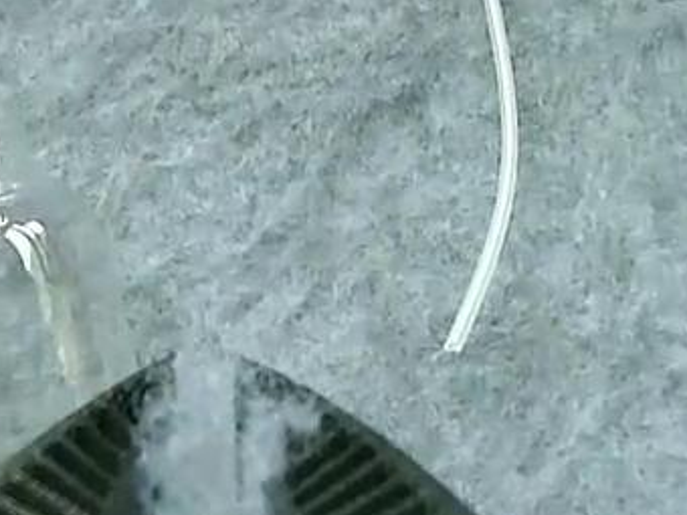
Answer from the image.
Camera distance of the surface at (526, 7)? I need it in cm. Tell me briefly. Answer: 19.7cm, roughly.
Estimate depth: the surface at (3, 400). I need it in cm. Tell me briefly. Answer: 16.9cm from the camera.
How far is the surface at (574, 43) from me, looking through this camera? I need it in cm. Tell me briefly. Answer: I'd say 19.5cm.
